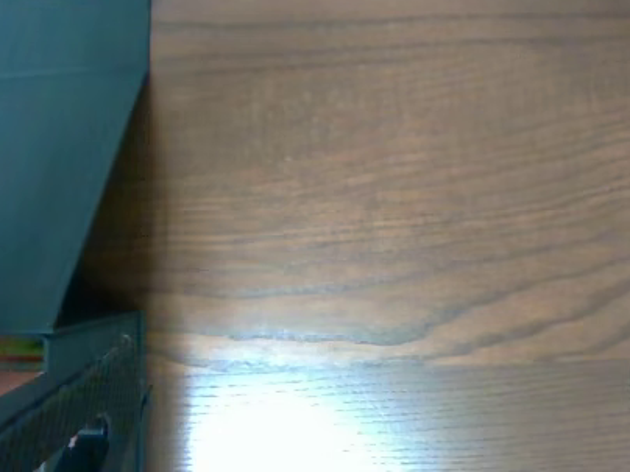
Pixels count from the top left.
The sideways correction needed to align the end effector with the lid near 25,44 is 25.8 cm left.
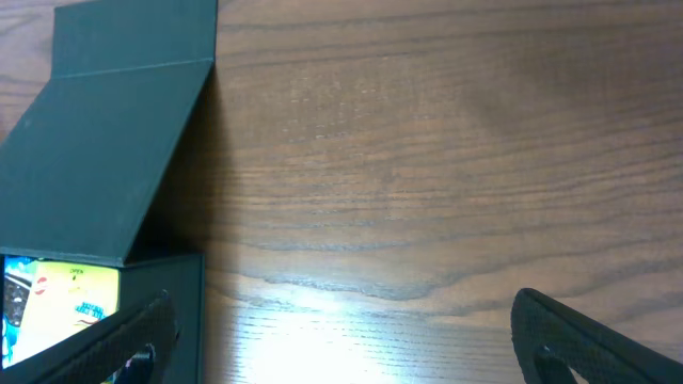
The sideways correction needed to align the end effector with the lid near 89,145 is 20.9 cm left.
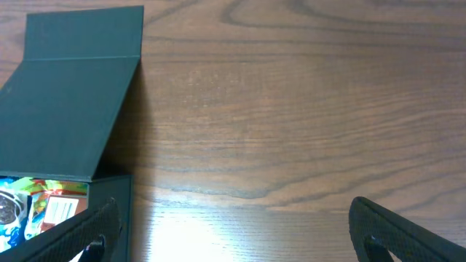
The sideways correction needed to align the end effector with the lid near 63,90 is 23.3 cm left.
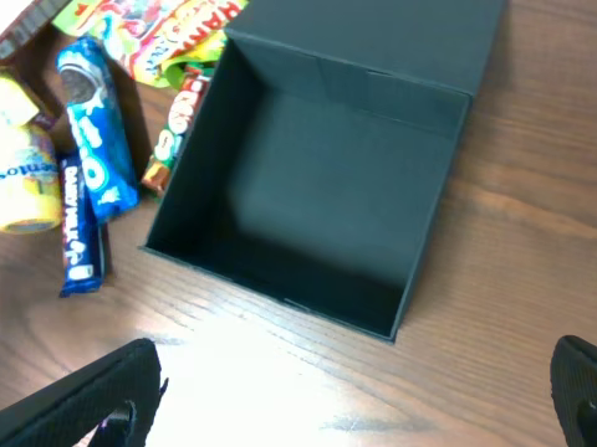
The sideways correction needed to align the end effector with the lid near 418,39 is 5.3 cm right.
